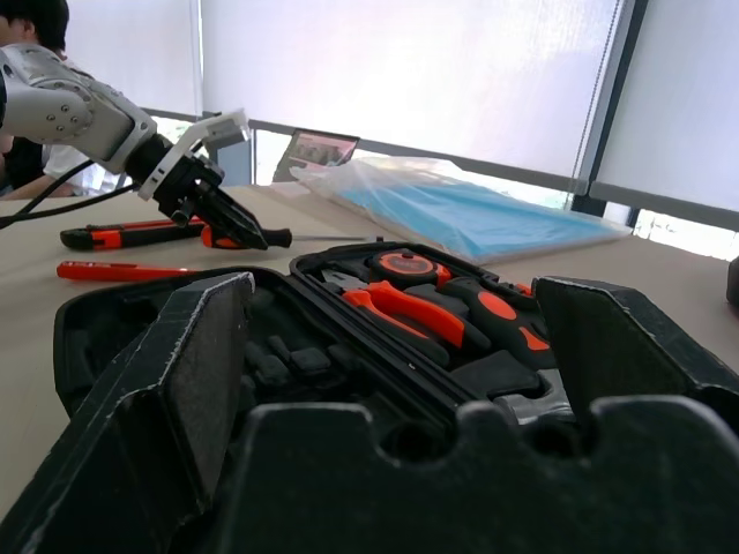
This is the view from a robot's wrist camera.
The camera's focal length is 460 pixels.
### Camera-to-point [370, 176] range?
700 mm

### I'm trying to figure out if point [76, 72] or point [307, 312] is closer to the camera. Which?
point [307, 312]

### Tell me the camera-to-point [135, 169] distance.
384 mm

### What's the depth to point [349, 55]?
1145 mm

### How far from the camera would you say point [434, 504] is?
41 mm

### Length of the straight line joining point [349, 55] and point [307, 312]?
1033 mm

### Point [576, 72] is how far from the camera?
814 mm

